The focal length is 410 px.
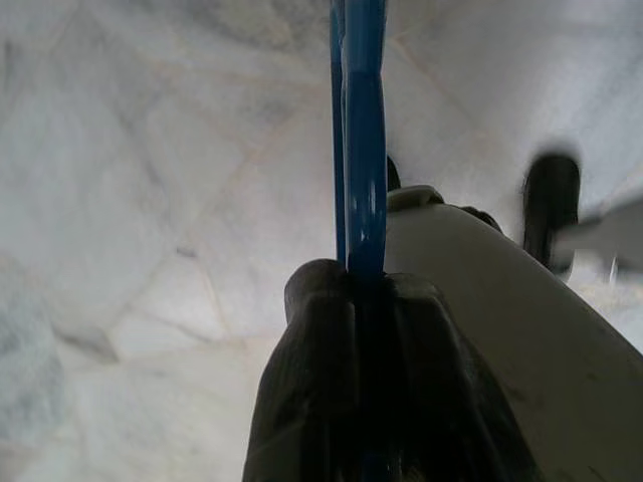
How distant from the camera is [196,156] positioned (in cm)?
59.6

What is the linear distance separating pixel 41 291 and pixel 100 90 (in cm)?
36.1

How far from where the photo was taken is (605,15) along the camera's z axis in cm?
52.5

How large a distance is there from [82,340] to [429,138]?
67.1 cm

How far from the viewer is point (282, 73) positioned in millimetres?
558

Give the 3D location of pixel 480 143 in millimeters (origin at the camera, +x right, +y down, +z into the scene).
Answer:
(216, -134, 556)

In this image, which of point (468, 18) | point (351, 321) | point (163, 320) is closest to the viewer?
point (351, 321)

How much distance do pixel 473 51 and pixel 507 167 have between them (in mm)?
161

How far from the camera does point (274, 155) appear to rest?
583 millimetres

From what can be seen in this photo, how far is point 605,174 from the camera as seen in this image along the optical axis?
56.0cm

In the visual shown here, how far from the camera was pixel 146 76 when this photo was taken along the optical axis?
57.9 cm

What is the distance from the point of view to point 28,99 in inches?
23.91

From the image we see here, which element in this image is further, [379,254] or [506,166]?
[506,166]

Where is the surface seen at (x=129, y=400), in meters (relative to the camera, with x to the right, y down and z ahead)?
(-0.355, 0.292, 0.740)

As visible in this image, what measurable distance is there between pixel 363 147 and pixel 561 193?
1.867 ft

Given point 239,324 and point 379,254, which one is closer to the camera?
point 379,254

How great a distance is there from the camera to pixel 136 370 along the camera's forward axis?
719 mm
